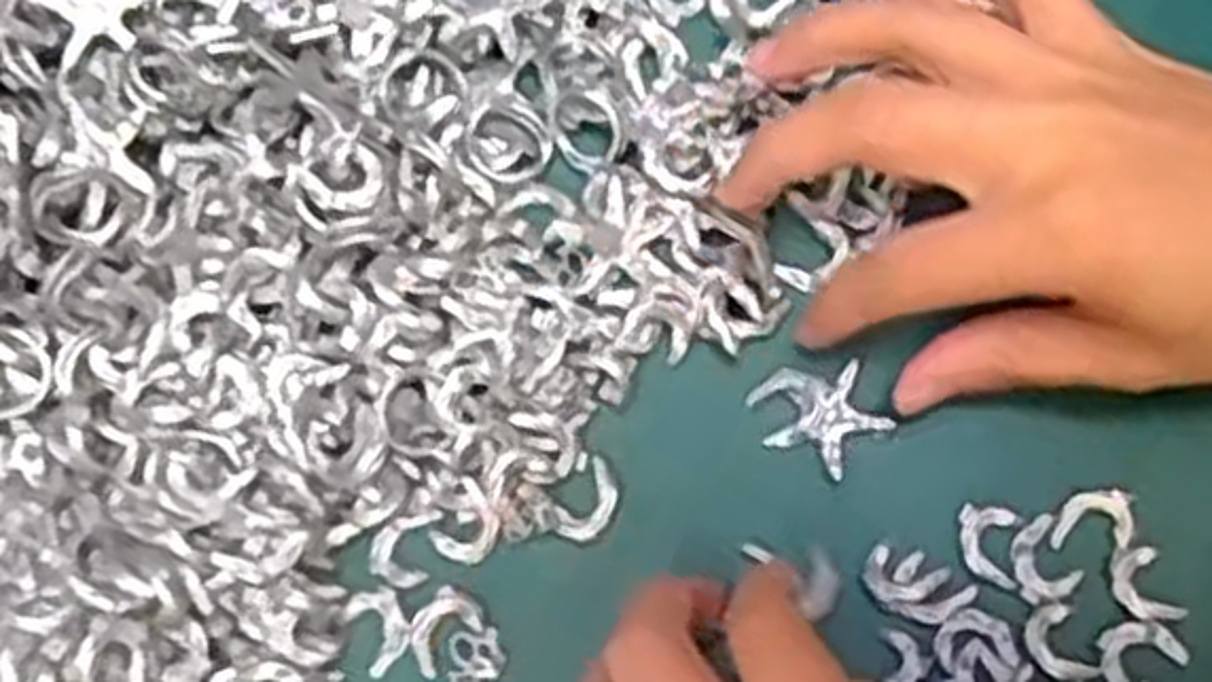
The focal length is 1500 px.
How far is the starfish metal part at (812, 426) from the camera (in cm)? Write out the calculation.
Edge pixels: (777, 369), (843, 480)
Real span ≈ 3.0 cm
Apparent span = √((843 − 777)² + (480 − 369)²) = 129 px
Distance = focal length × real span / apparent span = 1500 × 3.0 / 129 = 34.9 cm
